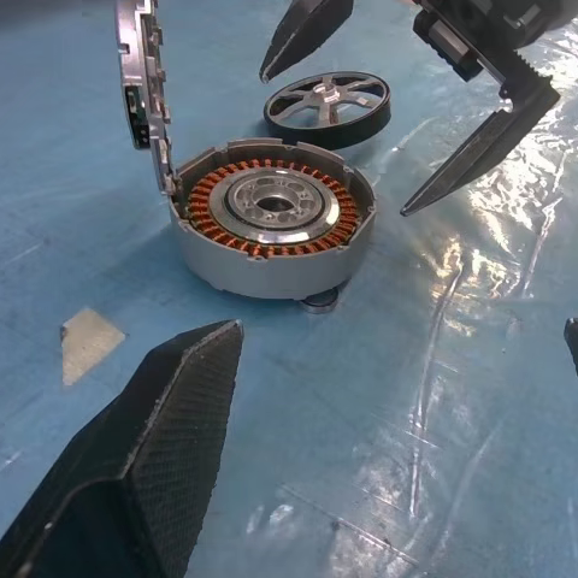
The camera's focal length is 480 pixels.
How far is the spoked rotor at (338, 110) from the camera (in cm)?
31.2
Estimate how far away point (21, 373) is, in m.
0.170
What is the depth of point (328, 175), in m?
0.240
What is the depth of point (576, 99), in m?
0.444
